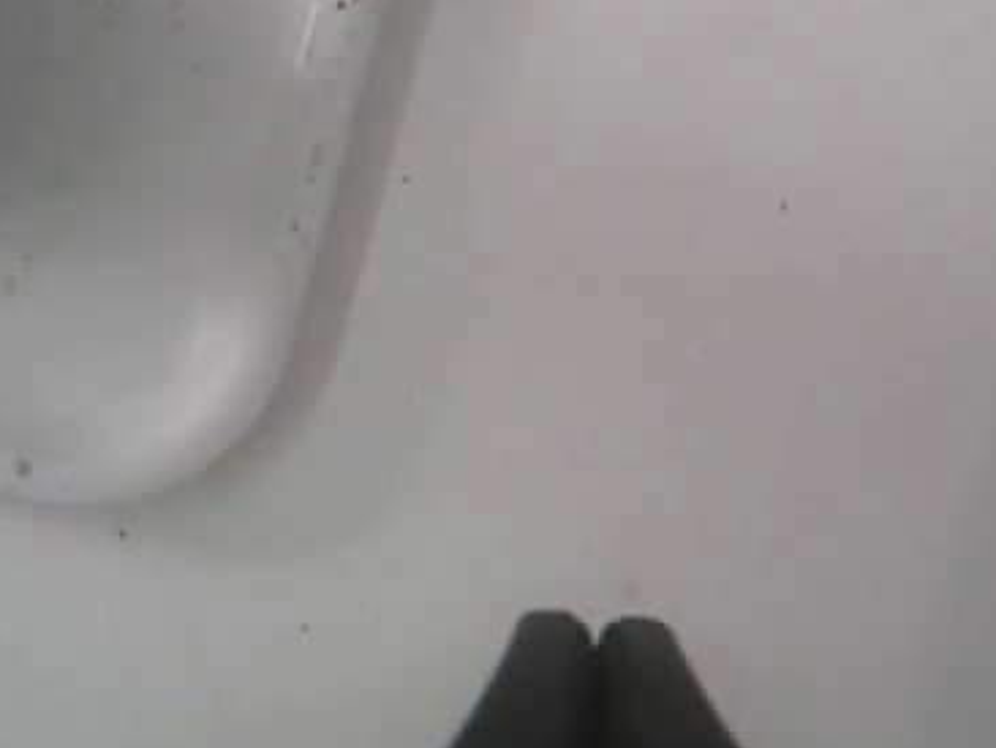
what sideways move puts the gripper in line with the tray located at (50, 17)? left 97 mm
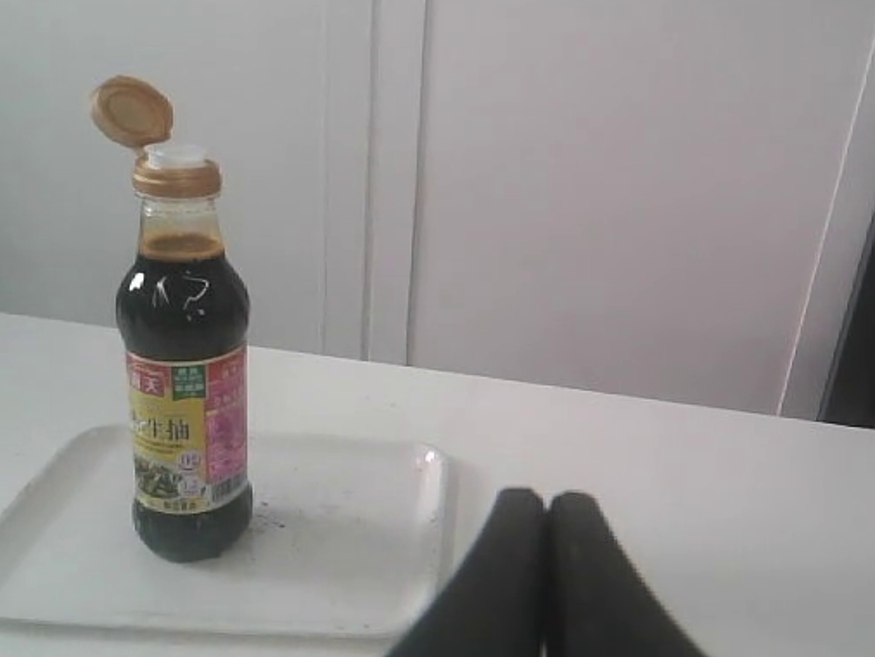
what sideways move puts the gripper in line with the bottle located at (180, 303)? left 183 mm
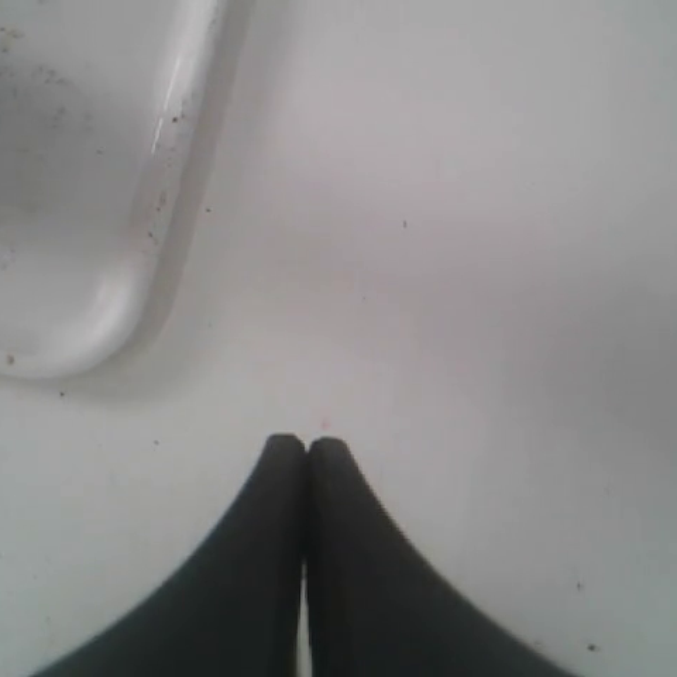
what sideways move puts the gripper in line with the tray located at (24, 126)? left 97 mm
